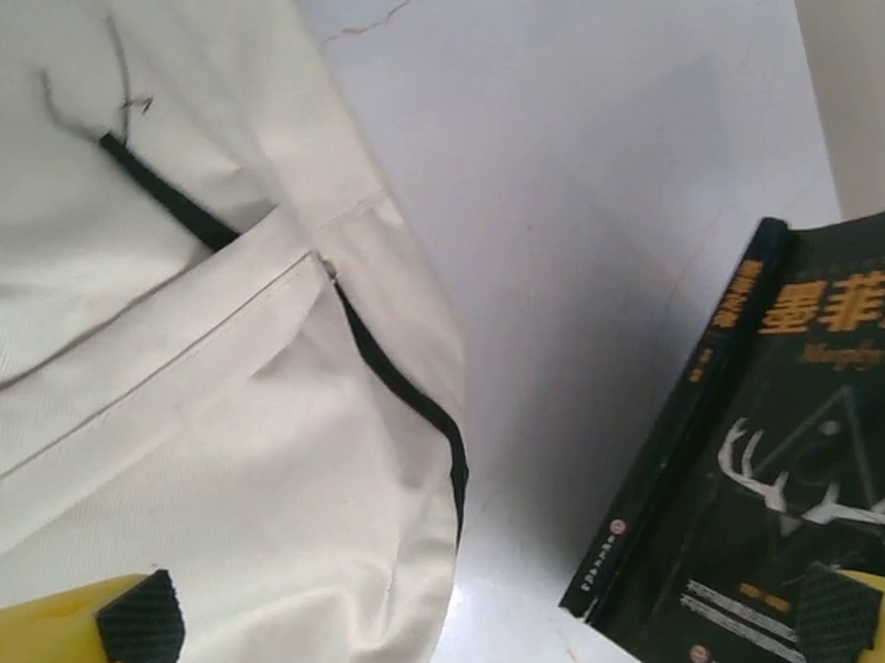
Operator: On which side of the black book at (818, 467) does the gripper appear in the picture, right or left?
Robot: left
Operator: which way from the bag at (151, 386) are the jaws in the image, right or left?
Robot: right
